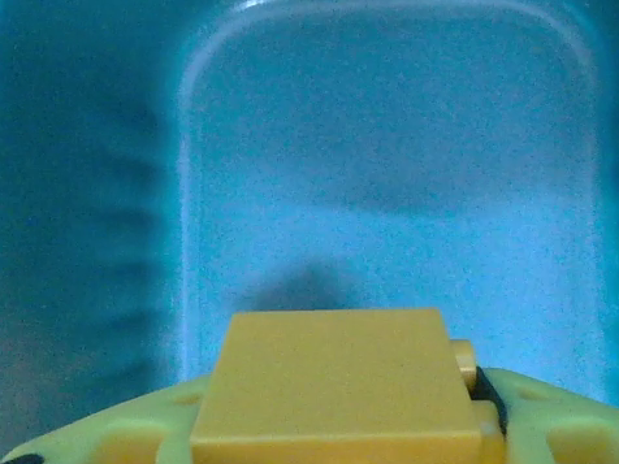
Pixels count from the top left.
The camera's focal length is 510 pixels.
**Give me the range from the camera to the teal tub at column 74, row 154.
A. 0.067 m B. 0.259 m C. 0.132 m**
C.

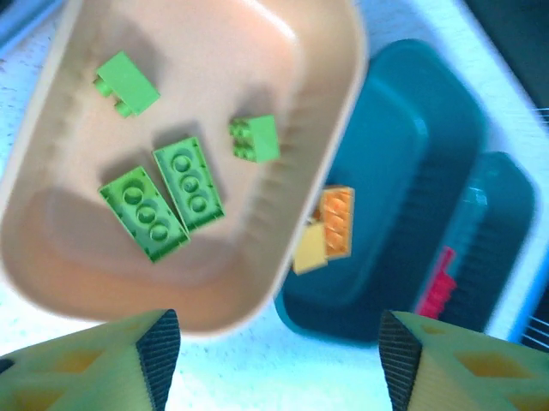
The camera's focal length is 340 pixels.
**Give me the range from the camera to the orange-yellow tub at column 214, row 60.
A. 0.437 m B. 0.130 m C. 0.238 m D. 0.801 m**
C.

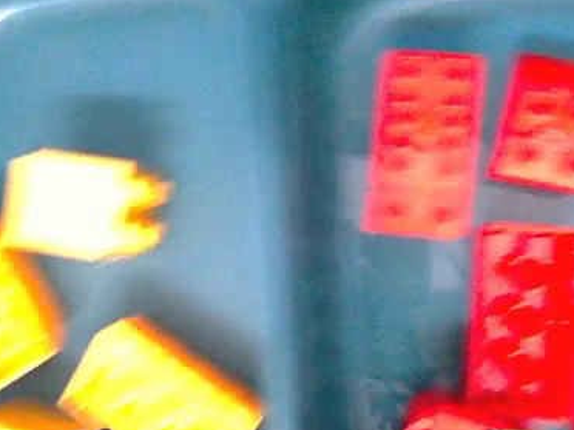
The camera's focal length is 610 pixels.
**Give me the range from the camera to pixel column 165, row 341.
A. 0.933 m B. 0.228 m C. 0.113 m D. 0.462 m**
B.

